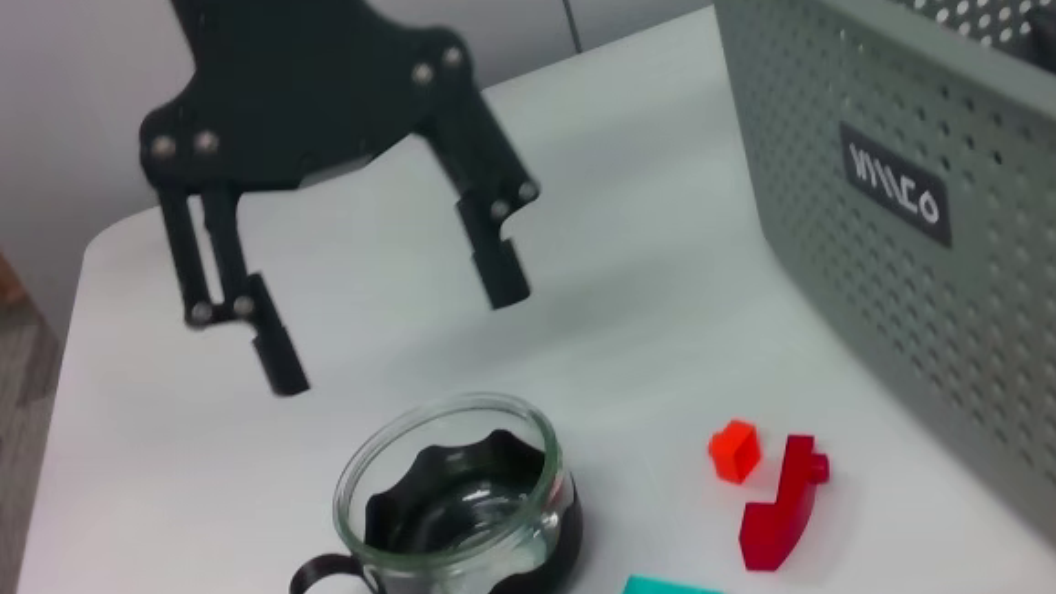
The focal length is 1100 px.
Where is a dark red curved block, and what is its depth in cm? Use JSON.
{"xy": [770, 534], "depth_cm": 34.8}
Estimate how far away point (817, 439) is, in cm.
39.2
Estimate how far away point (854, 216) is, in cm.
35.7
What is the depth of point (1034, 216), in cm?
25.9
